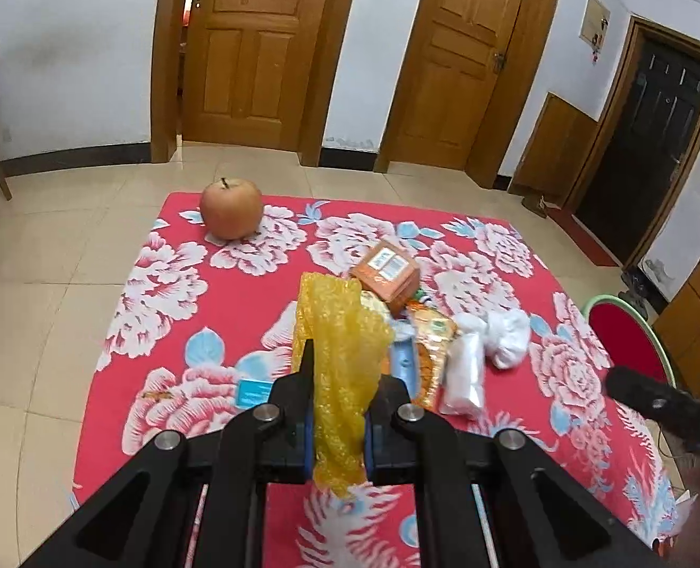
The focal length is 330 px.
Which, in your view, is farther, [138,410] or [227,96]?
[227,96]

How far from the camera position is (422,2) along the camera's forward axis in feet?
4.049

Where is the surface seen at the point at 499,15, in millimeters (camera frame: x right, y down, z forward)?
(1053, -1827, 1495)

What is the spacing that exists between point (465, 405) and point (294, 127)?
1947mm

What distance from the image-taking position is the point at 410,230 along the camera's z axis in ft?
1.411

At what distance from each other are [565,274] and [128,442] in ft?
6.528

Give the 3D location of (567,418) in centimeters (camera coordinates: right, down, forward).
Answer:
(21.3, 13.5, 24.9)

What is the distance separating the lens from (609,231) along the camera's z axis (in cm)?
210.5

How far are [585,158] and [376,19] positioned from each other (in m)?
2.127

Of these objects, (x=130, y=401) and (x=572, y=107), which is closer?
(x=130, y=401)

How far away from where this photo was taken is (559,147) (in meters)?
2.062

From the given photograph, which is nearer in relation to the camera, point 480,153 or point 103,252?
point 103,252

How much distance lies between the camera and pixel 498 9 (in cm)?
146.2

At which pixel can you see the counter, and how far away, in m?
(177, 280), 0.280 m

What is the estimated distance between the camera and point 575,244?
1942 millimetres

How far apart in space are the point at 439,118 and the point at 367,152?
2.159 ft

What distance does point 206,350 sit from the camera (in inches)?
9.25

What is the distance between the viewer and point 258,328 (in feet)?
0.865
